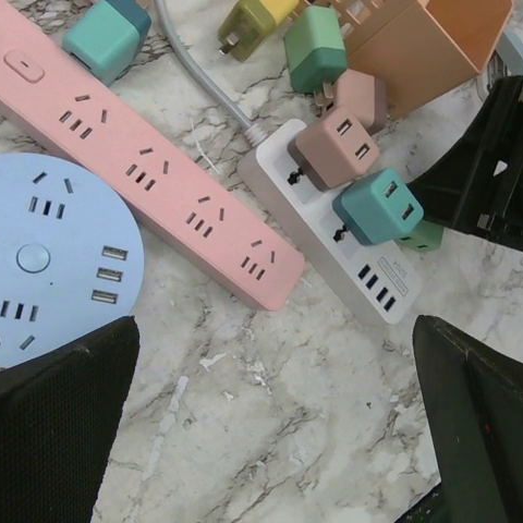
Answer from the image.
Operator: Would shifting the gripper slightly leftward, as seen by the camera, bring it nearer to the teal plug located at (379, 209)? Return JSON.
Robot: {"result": "no"}
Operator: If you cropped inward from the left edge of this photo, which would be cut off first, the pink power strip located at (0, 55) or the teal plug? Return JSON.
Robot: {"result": "the pink power strip"}
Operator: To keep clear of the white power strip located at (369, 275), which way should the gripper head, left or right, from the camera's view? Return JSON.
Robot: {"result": "left"}
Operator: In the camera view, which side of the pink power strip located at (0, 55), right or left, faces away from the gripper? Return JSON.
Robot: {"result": "left"}
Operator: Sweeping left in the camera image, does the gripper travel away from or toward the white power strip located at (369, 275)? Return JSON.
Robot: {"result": "away from"}
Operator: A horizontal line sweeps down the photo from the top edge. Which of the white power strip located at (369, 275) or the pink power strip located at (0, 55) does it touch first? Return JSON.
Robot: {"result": "the pink power strip"}
